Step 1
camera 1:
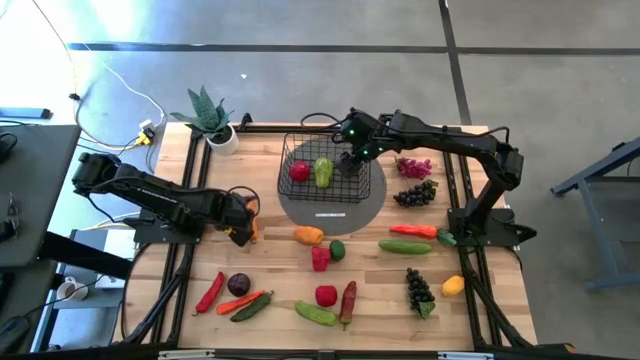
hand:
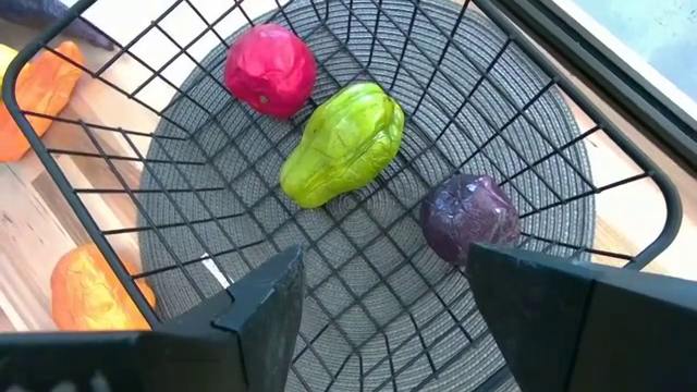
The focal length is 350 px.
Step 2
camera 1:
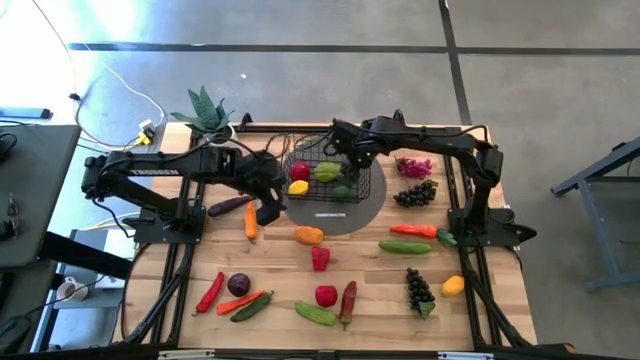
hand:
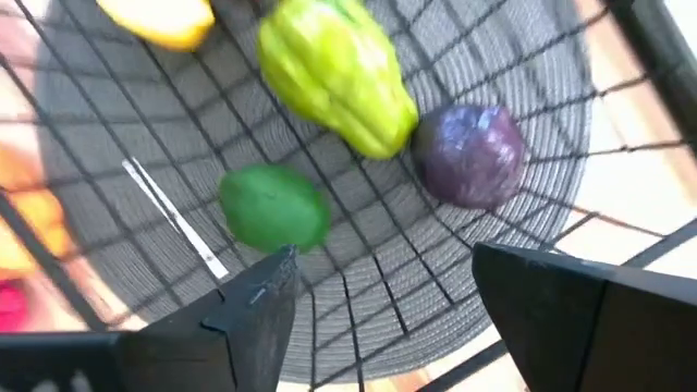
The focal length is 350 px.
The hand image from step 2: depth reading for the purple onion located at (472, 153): 195 millimeters.
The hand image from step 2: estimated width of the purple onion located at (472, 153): 63 millimeters.
